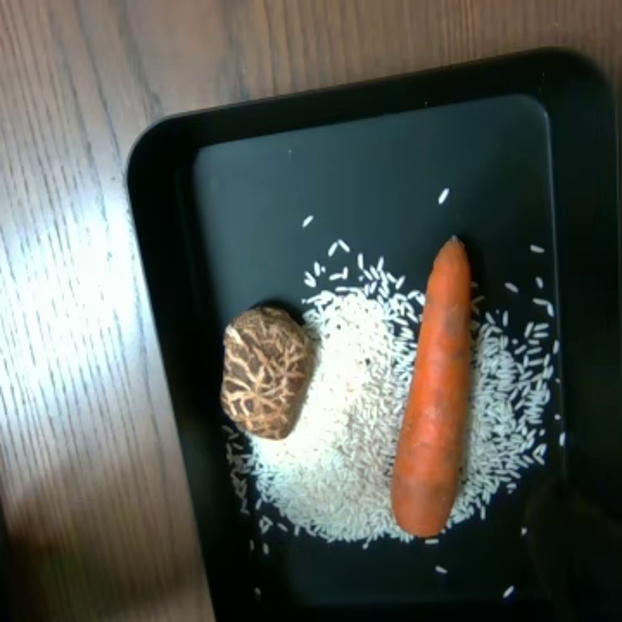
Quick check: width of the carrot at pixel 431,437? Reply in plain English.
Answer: The breadth of the carrot at pixel 431,437 is about 2.5 cm.
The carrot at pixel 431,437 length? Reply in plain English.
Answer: The overall length of the carrot at pixel 431,437 works out to 13.2 cm.
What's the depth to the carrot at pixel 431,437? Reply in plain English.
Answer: The distance from the camera to the carrot at pixel 431,437 is 24.8 cm.
